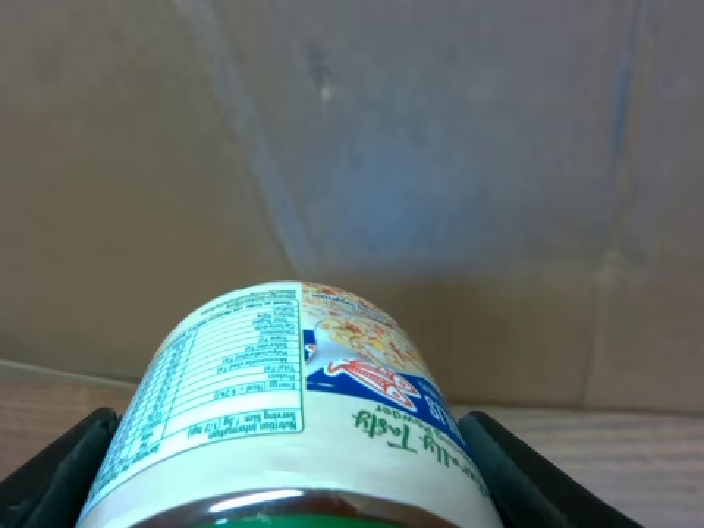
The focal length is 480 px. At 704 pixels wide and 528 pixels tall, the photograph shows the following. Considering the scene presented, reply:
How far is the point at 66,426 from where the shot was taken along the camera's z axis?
0.382 m

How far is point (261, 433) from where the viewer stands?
64 millimetres

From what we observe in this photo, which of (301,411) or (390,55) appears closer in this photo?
(301,411)

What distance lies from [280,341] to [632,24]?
0.147 meters

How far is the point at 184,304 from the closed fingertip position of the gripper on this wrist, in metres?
0.232

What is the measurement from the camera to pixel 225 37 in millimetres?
170

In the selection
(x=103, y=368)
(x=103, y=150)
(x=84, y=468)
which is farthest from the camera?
(x=103, y=368)

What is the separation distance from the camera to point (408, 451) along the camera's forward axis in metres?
0.068

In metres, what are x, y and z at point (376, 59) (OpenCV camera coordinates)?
(0.008, -0.072, 0.169)

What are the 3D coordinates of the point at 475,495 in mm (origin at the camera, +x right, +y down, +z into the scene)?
(18, 33, 71)

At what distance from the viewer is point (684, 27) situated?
150mm

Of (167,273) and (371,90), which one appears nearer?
(371,90)

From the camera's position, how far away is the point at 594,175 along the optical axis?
19.1 cm

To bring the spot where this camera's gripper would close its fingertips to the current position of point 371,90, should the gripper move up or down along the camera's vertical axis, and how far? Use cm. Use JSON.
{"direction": "up", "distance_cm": 9.9}

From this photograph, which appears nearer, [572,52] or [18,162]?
[572,52]

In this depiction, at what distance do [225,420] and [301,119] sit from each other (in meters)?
0.149

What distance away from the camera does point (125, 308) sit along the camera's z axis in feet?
1.056

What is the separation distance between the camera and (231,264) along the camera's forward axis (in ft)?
0.865

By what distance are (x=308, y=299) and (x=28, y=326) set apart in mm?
391

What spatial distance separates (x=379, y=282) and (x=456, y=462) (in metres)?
0.182

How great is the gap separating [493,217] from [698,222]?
75 mm

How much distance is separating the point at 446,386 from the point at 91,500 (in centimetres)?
27.5

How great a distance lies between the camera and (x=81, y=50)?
182 mm

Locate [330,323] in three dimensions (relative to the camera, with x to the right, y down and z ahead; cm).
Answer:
(-0.4, 1.1, 8.8)

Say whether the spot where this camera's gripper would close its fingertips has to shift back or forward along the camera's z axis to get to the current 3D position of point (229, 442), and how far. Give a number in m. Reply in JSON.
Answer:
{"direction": "back", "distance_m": 0.031}

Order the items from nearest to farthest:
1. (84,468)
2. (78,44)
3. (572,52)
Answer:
1. (84,468)
2. (572,52)
3. (78,44)

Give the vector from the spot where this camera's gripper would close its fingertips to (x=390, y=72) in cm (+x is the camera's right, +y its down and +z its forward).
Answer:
(2.4, -10.3, 7.7)
